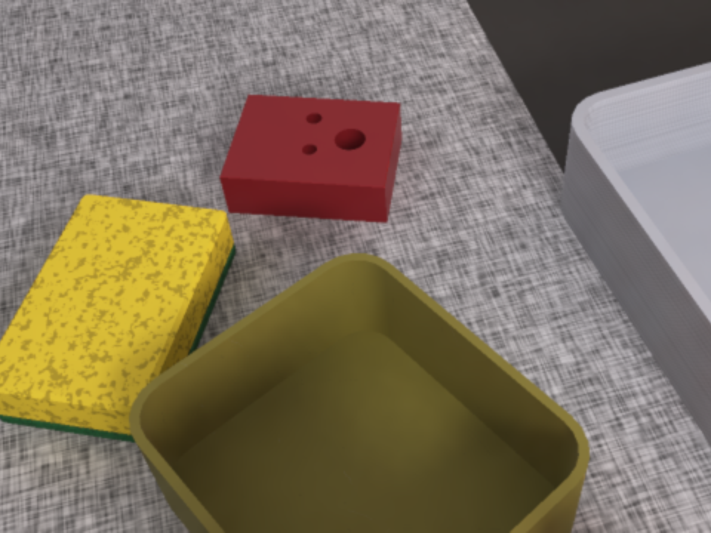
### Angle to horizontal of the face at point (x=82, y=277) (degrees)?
0

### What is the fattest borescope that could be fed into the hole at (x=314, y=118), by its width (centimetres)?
0.8

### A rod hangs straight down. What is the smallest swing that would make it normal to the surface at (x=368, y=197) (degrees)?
90

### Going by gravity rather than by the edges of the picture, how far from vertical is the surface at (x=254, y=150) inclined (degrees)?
90

